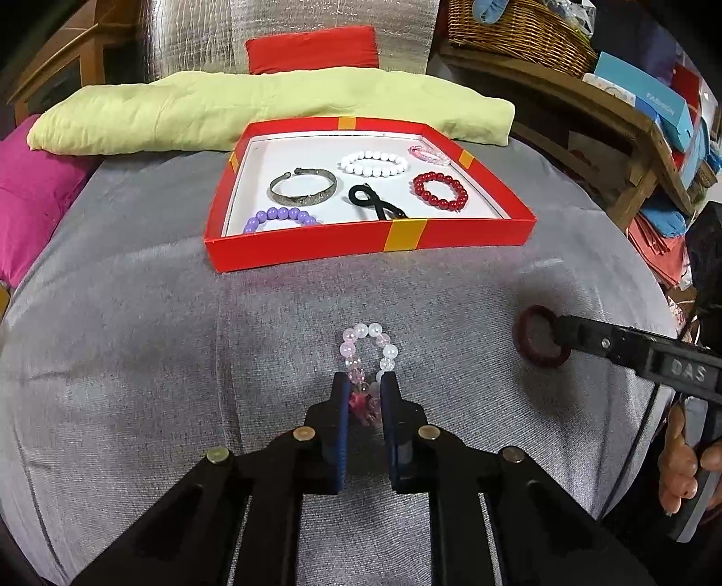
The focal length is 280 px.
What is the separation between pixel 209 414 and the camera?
11.6 cm

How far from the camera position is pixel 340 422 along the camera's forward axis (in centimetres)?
8.6

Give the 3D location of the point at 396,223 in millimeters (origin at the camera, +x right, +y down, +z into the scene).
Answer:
(24, -57, 175)

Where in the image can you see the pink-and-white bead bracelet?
(367, 368)

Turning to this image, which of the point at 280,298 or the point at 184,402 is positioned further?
the point at 280,298

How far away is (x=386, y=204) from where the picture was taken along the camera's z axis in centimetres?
21.5

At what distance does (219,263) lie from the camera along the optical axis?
0.17 metres

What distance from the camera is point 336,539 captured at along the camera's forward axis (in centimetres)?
9.1

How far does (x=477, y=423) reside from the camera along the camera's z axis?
126mm

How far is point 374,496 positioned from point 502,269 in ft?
0.60

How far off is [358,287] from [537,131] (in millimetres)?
1021

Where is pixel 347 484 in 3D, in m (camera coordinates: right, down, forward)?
(-0.006, 0.079, 0.106)

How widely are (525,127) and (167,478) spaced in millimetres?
1144

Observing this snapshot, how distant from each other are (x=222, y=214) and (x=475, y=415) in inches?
8.89

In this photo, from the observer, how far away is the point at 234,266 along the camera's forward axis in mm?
173

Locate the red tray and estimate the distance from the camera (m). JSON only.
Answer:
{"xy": [370, 241], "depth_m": 0.185}

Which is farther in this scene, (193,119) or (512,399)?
(193,119)

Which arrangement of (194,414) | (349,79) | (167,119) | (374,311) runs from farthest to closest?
1. (349,79)
2. (167,119)
3. (374,311)
4. (194,414)

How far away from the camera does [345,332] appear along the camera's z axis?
5.96 inches

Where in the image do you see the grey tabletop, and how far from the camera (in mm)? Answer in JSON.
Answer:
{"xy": [136, 361], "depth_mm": 125}
